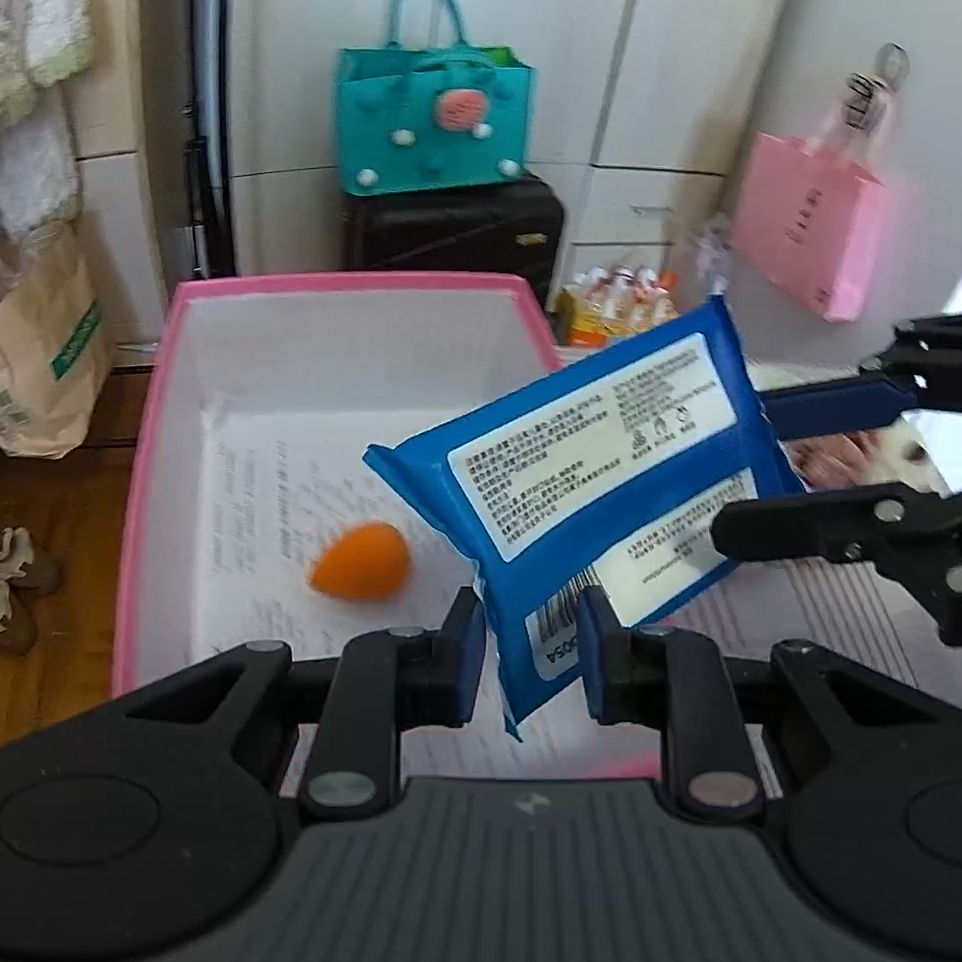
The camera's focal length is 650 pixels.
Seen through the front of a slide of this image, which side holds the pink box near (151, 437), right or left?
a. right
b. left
b.
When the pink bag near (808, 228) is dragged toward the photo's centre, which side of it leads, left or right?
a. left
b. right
a.
